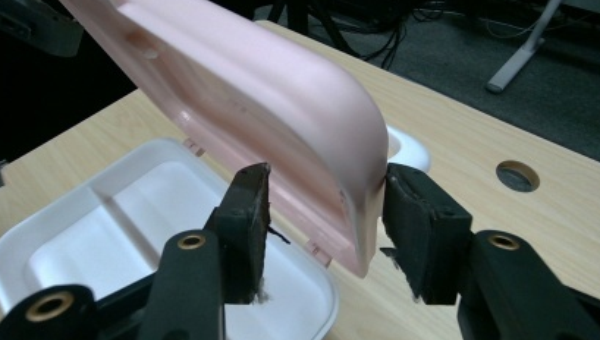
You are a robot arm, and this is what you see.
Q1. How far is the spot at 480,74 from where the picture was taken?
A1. About 60.2 in.

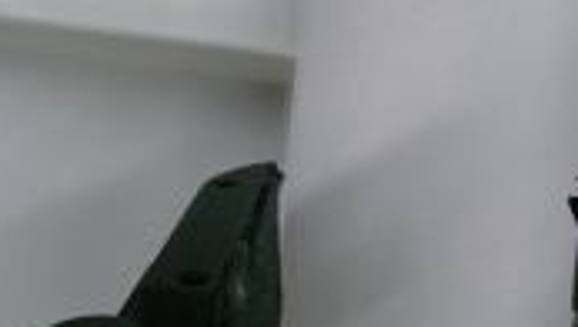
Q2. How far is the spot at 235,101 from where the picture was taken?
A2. About 6.1 in.

